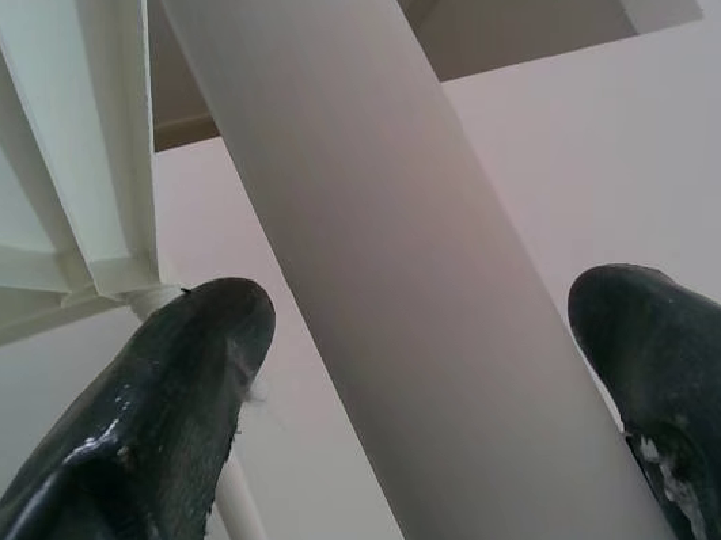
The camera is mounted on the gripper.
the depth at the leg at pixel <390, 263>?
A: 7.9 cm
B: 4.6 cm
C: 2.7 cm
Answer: A
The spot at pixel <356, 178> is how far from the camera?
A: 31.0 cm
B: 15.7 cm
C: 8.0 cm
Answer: C
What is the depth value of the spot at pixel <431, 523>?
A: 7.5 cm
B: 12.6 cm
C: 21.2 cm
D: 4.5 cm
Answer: A
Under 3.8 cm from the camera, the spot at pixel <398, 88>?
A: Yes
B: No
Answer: B
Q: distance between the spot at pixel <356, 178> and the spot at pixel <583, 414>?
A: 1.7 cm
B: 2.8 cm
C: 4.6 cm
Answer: C
